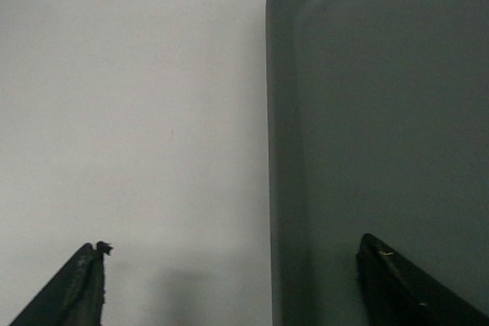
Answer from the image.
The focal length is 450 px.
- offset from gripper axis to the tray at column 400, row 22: 65 millimeters to the right and 31 millimeters up
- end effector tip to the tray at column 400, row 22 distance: 108 millimeters
